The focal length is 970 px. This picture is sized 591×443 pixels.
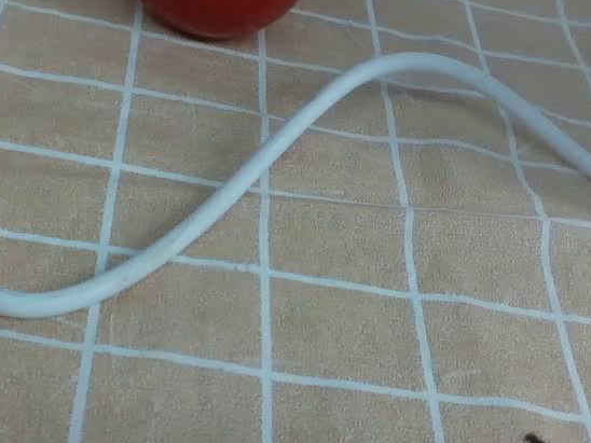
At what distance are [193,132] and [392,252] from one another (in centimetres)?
7.5

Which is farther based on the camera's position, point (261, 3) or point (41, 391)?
point (261, 3)

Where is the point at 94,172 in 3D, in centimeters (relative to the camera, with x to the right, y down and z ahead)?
(-5.9, -1.4, 28.7)

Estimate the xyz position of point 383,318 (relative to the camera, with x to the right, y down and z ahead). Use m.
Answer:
(0.026, 0.029, 0.285)

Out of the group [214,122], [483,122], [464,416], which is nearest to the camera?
[464,416]

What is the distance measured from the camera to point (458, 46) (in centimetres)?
42.1

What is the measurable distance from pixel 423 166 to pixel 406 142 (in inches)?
0.51

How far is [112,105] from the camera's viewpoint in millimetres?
315

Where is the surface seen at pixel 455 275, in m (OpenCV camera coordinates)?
(0.051, 0.017, 0.311)

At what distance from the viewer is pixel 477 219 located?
1.100 feet

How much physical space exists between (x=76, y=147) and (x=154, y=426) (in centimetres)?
10.1

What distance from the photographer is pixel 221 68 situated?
1.152 ft

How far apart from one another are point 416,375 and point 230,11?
14.7 cm

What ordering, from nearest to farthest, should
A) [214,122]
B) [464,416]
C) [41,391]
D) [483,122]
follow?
[41,391] → [464,416] → [214,122] → [483,122]

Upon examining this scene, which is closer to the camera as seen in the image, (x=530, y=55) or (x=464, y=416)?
(x=464, y=416)

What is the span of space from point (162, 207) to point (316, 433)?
85 mm

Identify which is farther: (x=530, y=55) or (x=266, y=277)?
(x=530, y=55)

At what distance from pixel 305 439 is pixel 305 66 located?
0.560 feet

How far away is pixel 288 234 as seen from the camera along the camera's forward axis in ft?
0.98

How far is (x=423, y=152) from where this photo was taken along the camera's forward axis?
35.3cm

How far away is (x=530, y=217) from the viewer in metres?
0.35

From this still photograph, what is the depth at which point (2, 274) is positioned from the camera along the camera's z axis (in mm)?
248

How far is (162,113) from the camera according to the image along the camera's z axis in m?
0.32
